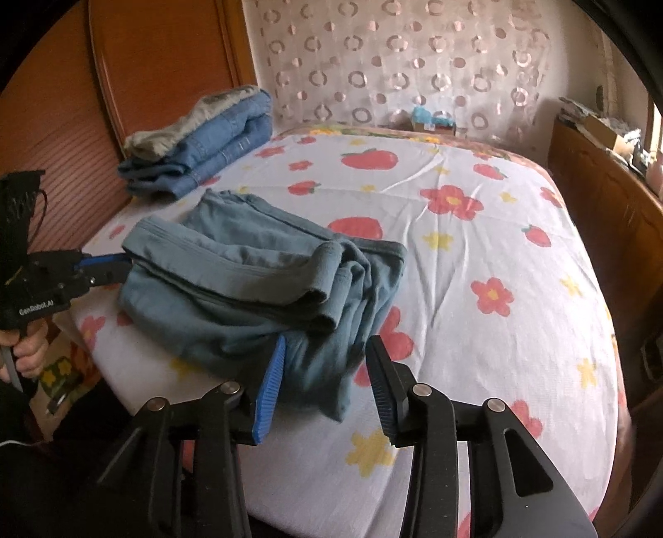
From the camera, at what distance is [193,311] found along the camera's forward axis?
0.509ft

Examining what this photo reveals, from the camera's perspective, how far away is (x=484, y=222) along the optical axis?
8.16 inches

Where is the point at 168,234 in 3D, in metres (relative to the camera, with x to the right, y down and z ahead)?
(-0.126, -0.033, 0.179)

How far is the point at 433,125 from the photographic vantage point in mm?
1480

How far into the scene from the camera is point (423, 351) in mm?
135

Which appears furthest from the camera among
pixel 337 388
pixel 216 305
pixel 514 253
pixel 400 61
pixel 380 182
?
pixel 400 61

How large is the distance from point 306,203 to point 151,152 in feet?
0.784

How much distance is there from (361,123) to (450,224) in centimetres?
200.4

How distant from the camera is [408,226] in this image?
0.700 feet

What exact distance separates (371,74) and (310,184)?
1874 mm

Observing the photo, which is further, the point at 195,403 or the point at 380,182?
the point at 380,182

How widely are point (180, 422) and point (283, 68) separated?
7.739 ft

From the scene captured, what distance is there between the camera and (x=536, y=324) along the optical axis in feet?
0.425

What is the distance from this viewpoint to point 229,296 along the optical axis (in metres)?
0.149

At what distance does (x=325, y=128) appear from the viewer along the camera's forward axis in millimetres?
1290

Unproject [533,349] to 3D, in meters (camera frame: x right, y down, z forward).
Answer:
(0.136, 0.049, 0.119)

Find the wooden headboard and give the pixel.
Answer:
[166, 62]
